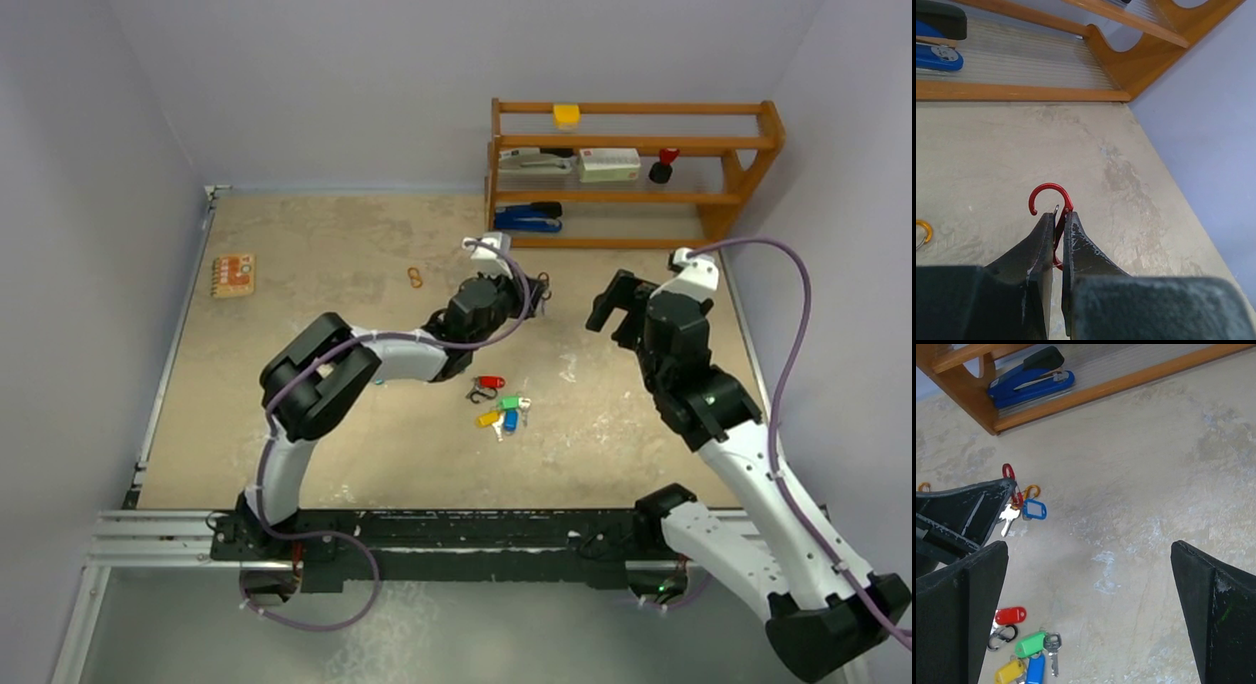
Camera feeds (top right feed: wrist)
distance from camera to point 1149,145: 543 mm
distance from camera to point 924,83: 269 mm
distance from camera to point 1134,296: 31 mm
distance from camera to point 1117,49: 542 mm
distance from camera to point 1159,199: 469 mm
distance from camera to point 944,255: 224 mm
